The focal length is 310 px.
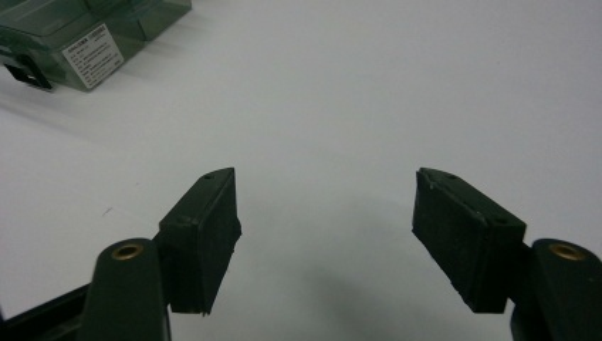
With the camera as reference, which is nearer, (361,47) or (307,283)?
(307,283)

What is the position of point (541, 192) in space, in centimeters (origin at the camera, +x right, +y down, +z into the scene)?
(12.6, 1.2, 16.0)

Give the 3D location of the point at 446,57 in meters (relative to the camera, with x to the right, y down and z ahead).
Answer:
(0.108, -0.083, 0.227)

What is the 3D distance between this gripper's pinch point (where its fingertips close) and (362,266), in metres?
0.050

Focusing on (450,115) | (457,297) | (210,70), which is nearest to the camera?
(457,297)

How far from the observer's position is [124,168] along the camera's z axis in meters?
0.173

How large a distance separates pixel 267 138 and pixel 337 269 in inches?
3.37

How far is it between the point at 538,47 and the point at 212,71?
246 mm

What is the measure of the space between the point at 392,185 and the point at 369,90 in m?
0.075

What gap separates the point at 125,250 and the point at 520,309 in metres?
0.085

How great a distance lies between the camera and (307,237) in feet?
0.484

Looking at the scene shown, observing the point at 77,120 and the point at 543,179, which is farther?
the point at 77,120

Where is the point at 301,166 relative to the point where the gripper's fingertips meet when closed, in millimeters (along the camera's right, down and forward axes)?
(-8, -8, 59)

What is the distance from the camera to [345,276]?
0.137m

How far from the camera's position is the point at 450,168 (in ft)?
0.557

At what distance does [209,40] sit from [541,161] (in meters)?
0.241

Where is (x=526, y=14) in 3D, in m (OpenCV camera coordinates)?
(0.190, -0.131, 0.258)

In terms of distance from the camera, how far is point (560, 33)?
0.243 meters

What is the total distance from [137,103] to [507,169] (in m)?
0.230

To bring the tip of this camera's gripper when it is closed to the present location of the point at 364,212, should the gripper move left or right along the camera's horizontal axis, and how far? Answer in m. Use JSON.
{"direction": "right", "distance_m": 0.023}

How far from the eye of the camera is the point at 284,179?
16.7cm

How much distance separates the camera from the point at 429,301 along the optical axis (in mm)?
130

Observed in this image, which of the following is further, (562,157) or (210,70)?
(210,70)

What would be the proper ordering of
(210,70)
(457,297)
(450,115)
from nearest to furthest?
(457,297)
(450,115)
(210,70)

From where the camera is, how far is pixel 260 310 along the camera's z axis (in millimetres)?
129

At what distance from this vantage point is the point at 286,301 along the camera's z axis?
5.17 inches

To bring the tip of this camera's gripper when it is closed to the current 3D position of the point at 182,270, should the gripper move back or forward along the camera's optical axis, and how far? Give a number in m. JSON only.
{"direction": "back", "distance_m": 0.044}
